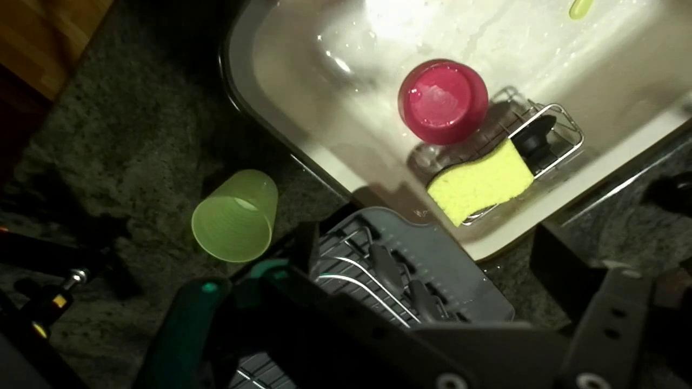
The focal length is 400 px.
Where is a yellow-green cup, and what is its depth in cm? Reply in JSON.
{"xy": [235, 216], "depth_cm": 38.0}
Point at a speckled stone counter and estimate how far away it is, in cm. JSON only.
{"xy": [146, 124], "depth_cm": 41.8}
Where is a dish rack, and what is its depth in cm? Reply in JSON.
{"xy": [459, 272], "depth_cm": 46.1}
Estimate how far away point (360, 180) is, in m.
0.48
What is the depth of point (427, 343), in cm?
8.0
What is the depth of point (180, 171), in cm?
44.2
